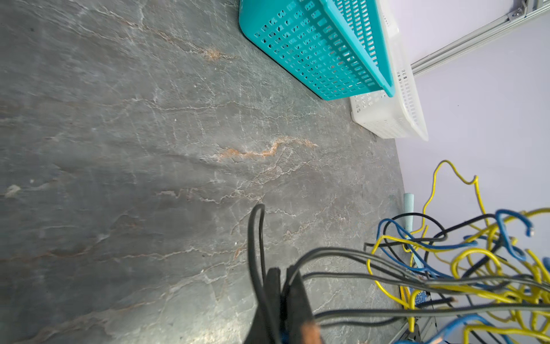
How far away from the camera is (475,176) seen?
1.912ft

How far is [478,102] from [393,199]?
42.4cm

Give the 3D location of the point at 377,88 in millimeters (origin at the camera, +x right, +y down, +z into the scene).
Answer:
(150, -114, 292)

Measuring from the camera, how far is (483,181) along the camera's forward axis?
572 mm

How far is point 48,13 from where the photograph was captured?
0.119 metres

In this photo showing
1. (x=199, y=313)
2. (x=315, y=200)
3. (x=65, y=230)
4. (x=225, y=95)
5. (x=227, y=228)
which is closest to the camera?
(x=65, y=230)

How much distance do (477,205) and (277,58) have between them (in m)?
0.708

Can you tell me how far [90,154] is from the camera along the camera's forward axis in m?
0.119

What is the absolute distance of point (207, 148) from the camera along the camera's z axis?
0.175m

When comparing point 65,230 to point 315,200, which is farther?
point 315,200

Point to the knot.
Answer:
[454, 269]

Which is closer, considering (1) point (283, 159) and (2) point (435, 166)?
(1) point (283, 159)

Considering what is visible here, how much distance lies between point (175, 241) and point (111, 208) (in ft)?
0.147

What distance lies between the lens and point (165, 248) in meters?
0.137

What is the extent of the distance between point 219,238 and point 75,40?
0.162 m

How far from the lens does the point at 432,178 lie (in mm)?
655

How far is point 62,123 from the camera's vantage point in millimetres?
114

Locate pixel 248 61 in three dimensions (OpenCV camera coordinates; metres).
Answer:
(-0.036, -0.122, 0.236)
